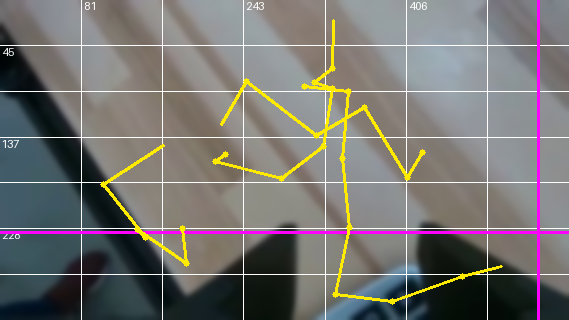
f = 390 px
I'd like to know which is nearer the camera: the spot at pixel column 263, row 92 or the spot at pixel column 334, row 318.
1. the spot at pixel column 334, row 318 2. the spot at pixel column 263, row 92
1

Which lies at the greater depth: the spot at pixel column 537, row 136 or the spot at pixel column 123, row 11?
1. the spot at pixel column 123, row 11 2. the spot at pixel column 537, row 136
1

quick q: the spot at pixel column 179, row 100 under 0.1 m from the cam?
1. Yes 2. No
2

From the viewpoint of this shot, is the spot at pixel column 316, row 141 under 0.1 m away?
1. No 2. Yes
1

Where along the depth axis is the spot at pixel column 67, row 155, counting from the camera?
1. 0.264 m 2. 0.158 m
1

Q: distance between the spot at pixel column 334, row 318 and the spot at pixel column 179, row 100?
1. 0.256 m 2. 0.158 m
2

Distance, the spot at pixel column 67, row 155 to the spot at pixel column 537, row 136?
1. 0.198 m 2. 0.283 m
2

